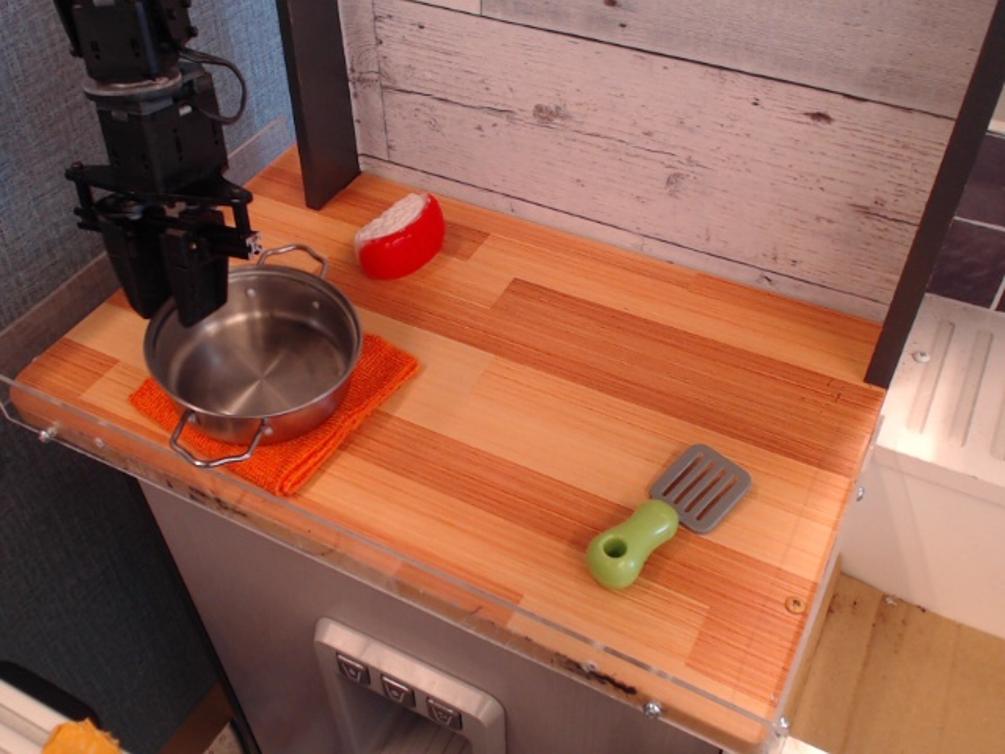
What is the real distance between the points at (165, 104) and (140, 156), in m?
0.025
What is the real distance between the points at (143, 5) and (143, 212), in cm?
9.8
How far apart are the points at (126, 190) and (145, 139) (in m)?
0.029
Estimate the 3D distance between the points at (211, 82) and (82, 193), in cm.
8.3
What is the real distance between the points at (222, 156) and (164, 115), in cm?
4.0
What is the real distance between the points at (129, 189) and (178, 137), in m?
0.031
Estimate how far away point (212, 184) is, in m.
0.420
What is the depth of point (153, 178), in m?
0.411
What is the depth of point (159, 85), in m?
0.394
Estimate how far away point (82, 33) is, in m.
0.384
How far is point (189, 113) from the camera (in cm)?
41.9
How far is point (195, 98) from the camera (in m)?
0.421
